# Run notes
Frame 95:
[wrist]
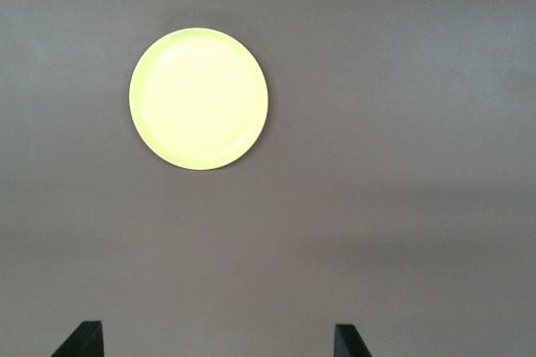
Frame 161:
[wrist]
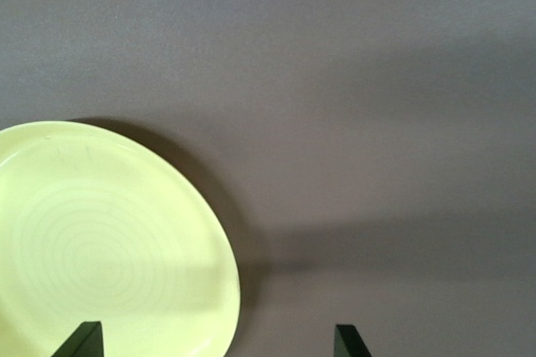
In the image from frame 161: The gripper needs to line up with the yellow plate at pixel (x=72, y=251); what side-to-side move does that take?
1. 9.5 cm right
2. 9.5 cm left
2
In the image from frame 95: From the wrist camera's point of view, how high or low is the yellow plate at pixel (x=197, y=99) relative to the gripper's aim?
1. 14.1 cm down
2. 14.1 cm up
2
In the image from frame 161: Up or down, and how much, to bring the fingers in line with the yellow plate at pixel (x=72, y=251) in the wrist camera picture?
1.4 cm up
